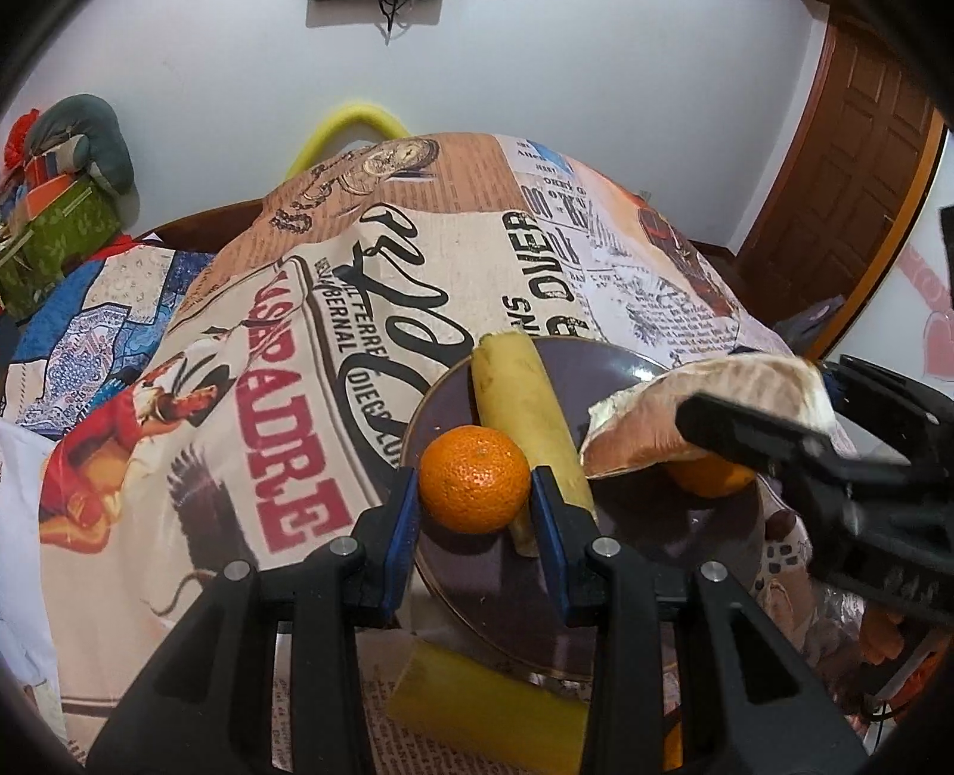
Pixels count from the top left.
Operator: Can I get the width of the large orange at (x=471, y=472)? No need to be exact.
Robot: about 4cm
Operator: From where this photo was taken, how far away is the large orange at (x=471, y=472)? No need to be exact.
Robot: about 11cm
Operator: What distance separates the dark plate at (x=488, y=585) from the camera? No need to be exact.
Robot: about 13cm
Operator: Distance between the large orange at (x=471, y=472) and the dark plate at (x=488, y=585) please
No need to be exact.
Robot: about 6cm
